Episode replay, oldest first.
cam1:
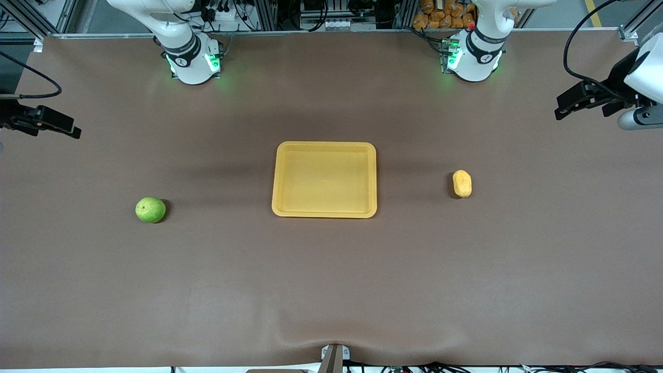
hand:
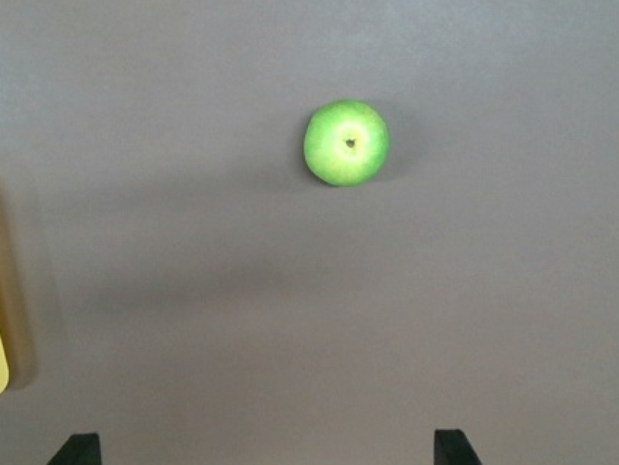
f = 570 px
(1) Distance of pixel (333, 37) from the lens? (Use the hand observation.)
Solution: Approximately 54.4 cm.
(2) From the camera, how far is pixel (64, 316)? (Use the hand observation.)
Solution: Approximately 63.2 cm.
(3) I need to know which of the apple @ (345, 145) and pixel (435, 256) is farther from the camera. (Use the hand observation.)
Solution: Pixel (435, 256).
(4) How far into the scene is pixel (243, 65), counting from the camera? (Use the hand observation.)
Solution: Approximately 55.5 cm.
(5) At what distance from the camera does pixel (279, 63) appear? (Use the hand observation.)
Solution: Approximately 55.3 cm.
